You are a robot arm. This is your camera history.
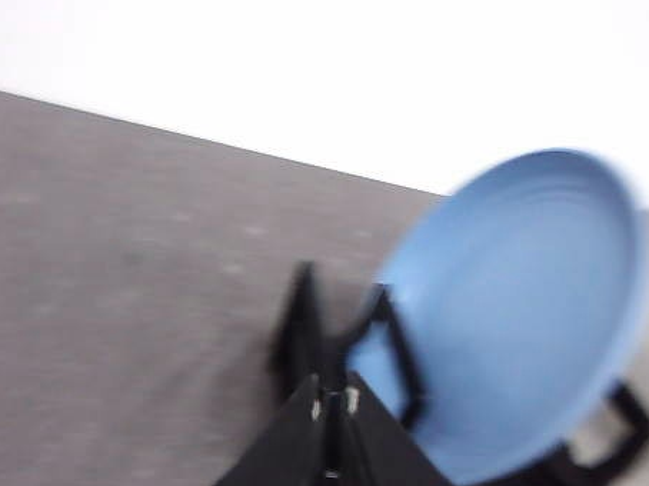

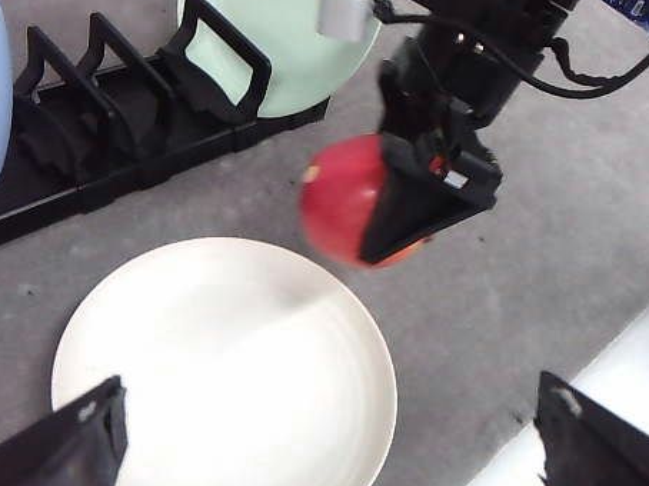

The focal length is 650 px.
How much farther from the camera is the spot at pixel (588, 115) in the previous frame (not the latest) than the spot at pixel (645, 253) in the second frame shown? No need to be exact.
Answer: 18 centimeters
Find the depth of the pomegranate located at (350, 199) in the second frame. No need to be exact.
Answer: 36 centimeters
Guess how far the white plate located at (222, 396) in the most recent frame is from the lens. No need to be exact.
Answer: 40 centimeters
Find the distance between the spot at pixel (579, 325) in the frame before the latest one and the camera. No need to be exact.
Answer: 31 centimeters
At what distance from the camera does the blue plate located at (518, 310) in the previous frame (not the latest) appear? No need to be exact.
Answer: 37 centimeters
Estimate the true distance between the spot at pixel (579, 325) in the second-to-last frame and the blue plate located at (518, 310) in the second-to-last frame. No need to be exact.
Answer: 6 centimeters
